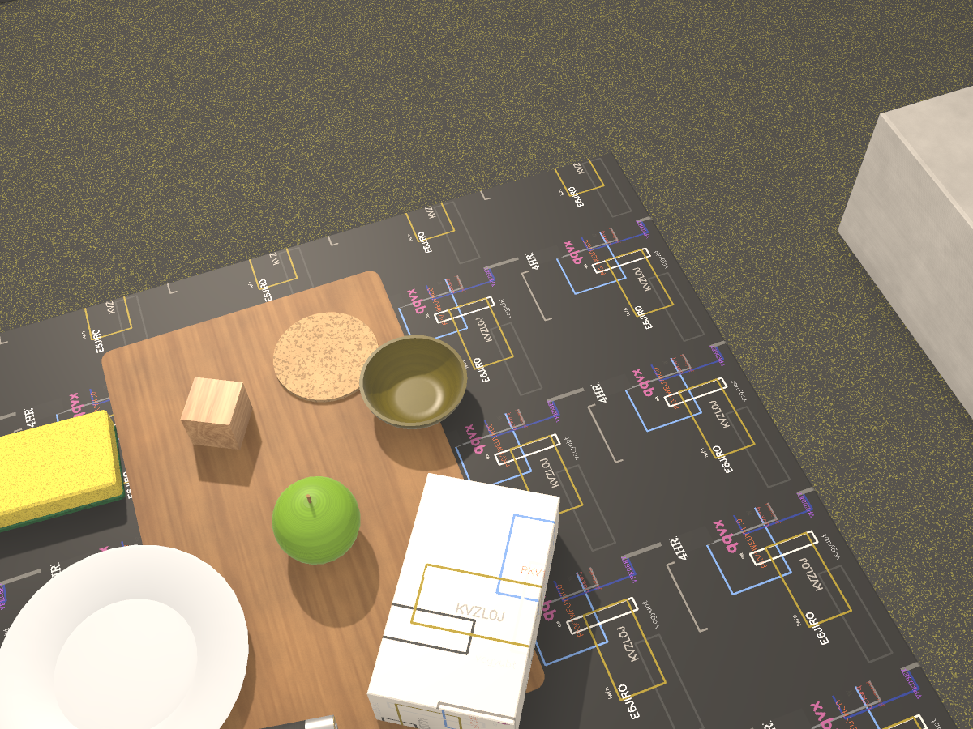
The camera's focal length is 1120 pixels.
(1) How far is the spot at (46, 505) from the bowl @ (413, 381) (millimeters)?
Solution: 309 millimetres.
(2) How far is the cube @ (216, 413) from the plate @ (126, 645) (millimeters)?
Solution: 191 millimetres.
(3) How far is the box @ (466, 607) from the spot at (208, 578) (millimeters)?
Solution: 209 millimetres.
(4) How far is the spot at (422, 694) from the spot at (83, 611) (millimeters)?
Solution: 282 millimetres.
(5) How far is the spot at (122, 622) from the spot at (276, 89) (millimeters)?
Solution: 1395 millimetres.
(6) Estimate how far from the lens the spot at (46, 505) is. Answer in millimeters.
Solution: 885 millimetres.
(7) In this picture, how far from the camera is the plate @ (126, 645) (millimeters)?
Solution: 838 millimetres.
